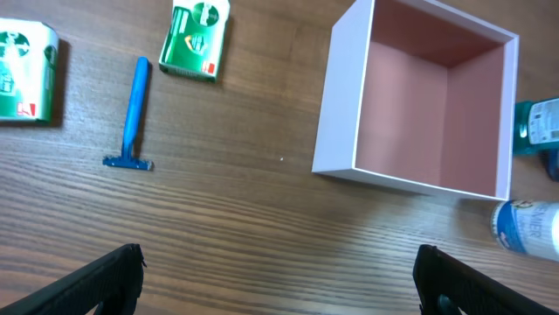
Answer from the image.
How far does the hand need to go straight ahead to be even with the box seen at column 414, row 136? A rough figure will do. 28 cm
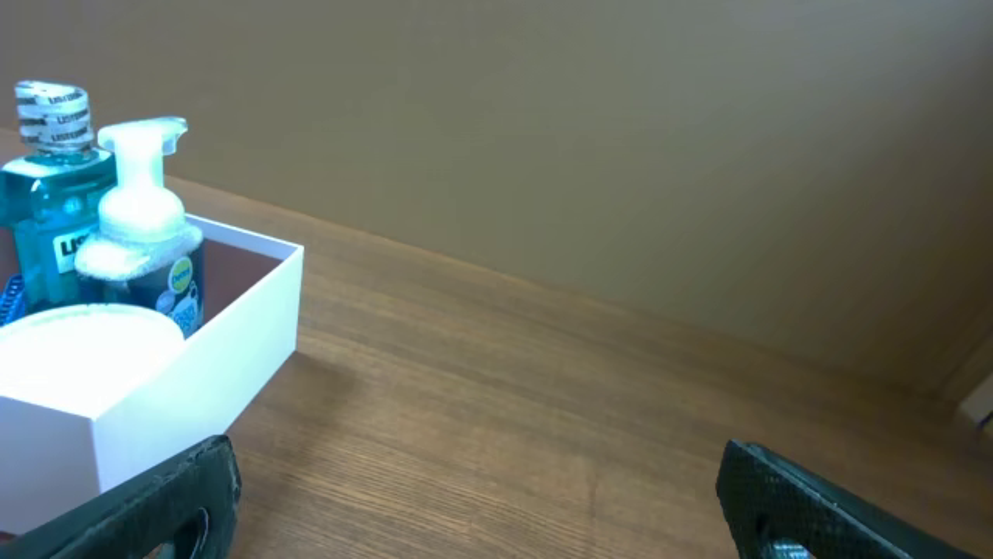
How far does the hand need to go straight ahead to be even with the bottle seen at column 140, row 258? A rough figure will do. 19 cm
